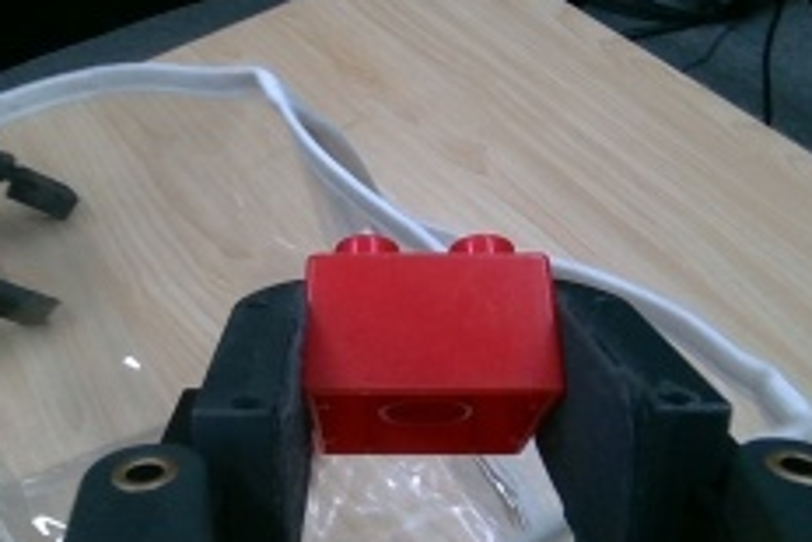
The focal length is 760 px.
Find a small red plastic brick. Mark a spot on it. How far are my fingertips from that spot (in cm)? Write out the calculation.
Where the fingertips would meet: pixel (419, 331), depth ≈ 11.2 cm
Small red plastic brick: pixel (428, 330), depth ≈ 9.7 cm
Forward = object depth - fingertip depth = 9.7 - 11.2 = -1.5 cm
Right of the fingertips ≈ 0.0 cm
Down from the fingertips ≈ -0.1 cm
Distance = √(forward² + right² + down²) = √((-1.5)² + 0.0² + (-0.1)²) = 1.5 cm
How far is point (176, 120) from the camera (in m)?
0.538
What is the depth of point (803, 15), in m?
1.612
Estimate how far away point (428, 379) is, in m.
0.094
